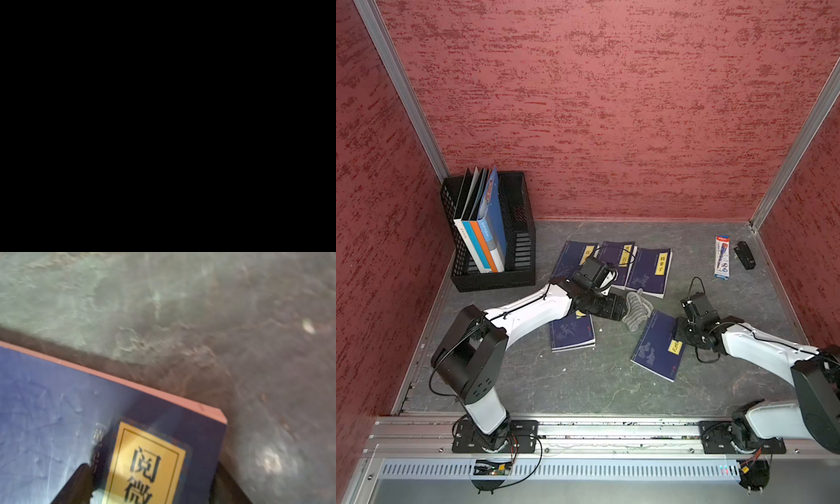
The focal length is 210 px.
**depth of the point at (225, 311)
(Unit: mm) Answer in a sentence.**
Judging by eye, the point at (225, 311) is 94 mm from the camera.

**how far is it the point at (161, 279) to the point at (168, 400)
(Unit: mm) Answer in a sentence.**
The distance of the point at (161, 279) from the point at (168, 400) is about 51 mm.

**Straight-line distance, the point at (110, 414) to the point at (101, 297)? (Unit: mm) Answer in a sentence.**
Taking depth into account, the point at (110, 414) and the point at (101, 297) are 53 mm apart.

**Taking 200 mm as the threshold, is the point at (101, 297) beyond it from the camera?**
No.

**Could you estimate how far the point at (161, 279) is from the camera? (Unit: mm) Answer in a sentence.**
The distance between the lens and the point at (161, 279) is 95 mm.

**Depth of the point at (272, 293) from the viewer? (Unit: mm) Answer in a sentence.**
Looking through the camera, the point at (272, 293) is about 91 mm away.

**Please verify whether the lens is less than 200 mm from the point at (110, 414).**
Yes.

